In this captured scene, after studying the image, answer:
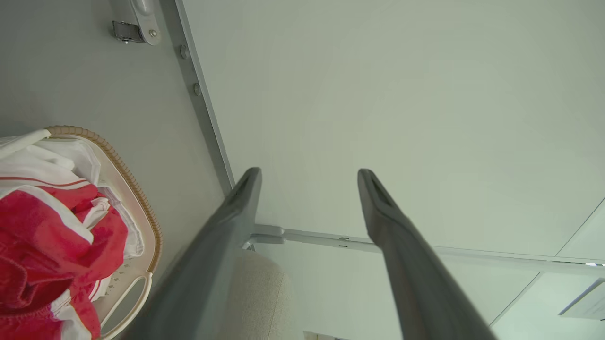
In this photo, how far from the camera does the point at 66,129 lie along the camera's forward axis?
0.875ft

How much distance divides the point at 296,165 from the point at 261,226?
37.3 cm

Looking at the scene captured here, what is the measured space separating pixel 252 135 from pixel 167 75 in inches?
10.85

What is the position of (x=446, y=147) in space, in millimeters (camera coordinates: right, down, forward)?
(379, -38, 604)

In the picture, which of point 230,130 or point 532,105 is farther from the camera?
point 230,130

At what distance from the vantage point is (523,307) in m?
0.938

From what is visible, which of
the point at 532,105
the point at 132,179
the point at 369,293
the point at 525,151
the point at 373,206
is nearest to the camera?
the point at 373,206

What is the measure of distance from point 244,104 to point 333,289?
1.019 meters

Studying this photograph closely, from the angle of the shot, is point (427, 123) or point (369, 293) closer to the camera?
point (427, 123)

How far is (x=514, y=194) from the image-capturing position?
63.9 centimetres

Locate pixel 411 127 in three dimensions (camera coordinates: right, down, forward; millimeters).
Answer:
(280, -90, 594)

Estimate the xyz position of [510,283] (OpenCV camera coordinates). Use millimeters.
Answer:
(811, 479, 859)

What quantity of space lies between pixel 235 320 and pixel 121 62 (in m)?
0.634

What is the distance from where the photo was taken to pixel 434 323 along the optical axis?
0.049 metres

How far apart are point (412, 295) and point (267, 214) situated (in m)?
0.893

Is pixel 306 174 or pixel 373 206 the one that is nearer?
pixel 373 206

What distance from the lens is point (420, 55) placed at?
0.495 meters

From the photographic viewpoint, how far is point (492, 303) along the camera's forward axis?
0.959m

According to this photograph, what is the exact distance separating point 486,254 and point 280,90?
3.010 feet

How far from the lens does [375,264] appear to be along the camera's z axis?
0.974 meters

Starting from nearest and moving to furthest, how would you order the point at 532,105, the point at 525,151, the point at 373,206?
the point at 373,206 → the point at 532,105 → the point at 525,151

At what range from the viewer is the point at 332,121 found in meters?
0.631

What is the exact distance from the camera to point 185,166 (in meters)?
0.692
